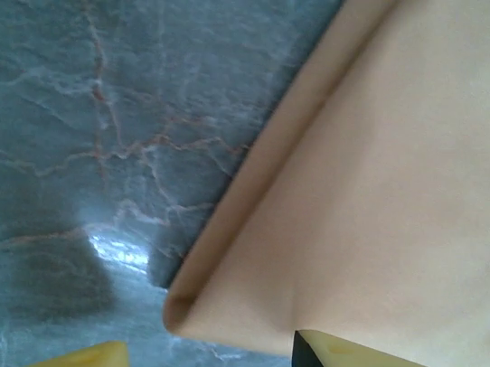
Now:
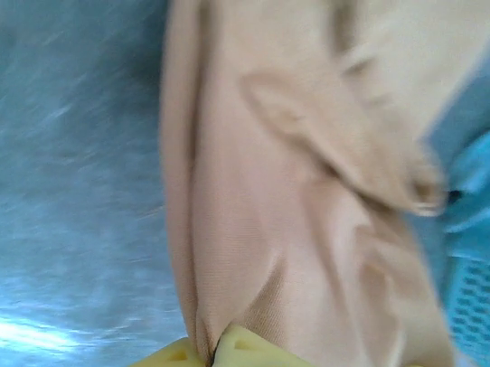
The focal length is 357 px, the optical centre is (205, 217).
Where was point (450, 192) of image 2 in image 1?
out of view
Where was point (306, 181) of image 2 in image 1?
out of view
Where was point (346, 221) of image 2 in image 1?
out of view
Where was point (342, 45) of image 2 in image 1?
out of view
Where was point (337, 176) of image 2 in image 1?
out of view
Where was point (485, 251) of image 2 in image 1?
out of view
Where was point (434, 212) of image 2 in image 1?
out of view
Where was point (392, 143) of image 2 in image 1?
out of view
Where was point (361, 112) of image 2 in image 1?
out of view
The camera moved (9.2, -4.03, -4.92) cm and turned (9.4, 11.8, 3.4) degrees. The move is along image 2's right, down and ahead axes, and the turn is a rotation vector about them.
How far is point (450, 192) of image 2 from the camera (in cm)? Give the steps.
In image 1: out of view, so can't triangulate
Depth ≈ 33.1 cm
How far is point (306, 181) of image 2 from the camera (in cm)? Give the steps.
In image 1: out of view, so can't triangulate
Depth ≈ 19.8 cm
